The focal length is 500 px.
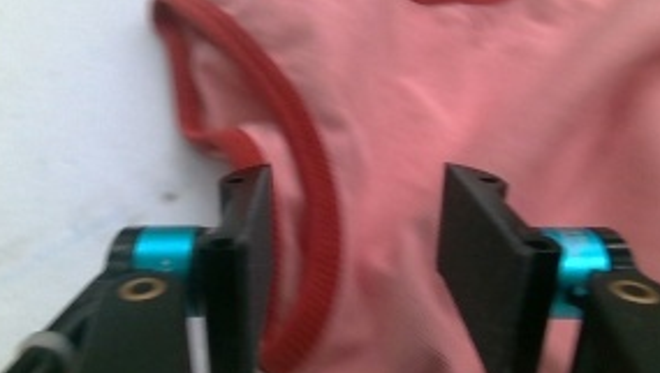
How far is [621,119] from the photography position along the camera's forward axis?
6.50 inches

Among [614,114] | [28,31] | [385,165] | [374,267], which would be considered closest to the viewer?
[374,267]

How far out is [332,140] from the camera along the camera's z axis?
0.454ft

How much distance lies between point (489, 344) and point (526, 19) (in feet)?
0.510

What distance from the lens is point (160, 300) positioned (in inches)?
2.70

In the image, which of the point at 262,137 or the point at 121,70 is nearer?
the point at 262,137

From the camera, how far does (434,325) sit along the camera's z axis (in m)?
0.100

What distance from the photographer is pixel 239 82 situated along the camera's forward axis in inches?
6.02

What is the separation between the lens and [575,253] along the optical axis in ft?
0.264

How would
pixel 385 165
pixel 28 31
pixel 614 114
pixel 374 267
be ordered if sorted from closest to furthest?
pixel 374 267 < pixel 385 165 < pixel 614 114 < pixel 28 31

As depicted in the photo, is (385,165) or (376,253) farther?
(385,165)

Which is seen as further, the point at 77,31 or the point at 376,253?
the point at 77,31

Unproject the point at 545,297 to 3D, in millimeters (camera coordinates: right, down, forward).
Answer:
(32, 17, 76)

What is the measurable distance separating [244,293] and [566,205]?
107 mm

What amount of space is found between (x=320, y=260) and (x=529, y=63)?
0.394ft

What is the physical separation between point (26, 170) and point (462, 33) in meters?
0.160

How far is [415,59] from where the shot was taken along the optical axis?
17.9 cm

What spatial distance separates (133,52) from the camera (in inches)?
7.46

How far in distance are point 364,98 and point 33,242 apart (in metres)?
0.107

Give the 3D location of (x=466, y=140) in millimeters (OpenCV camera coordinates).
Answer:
(42, -14, 159)

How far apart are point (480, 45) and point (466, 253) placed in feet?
0.391

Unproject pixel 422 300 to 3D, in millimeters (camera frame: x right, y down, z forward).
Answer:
(19, 23, 103)

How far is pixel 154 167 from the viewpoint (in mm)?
160
